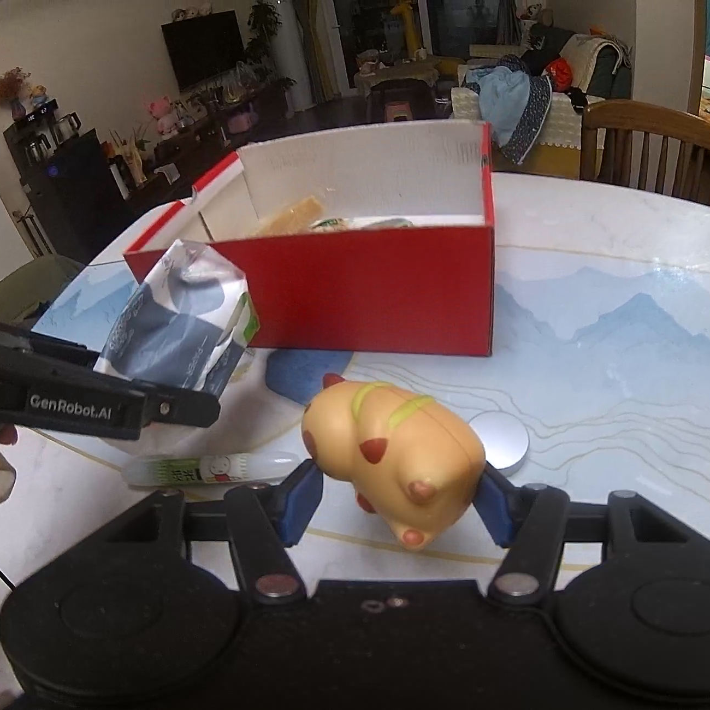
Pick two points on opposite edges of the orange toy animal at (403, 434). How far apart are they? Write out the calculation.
Physical size ≈ 3.9 cm
Opposite edges: (354, 490), (434, 400)
Apparent size = sqrt((434 - 354)^2 + (490 - 400)^2) = 120 px
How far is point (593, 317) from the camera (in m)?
0.300
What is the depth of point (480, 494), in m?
0.118
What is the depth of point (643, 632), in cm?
4.0
